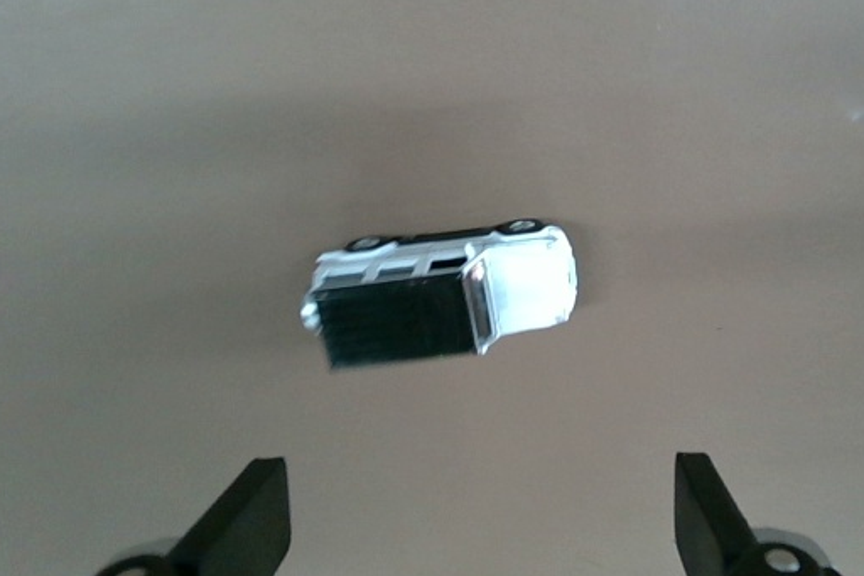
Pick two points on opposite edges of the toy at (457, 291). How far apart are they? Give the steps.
Physical size ≈ 12.6 cm
Endpoints: (301, 310), (578, 277)
Size in the image = sqrt((578 - 301)^2 + (310 - 277)^2) = 279 px
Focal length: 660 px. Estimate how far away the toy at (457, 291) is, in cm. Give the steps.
Depth = focal length * physical size / size in the image = 660 * 12.6 / 279 = 29.8 cm
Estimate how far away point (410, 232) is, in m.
0.333
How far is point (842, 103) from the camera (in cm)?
31.4
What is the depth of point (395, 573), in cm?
41.2
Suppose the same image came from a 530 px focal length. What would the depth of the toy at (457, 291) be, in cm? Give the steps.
Depth = focal length * physical size / size in the image = 530 * 12.6 / 279 = 23.9 cm
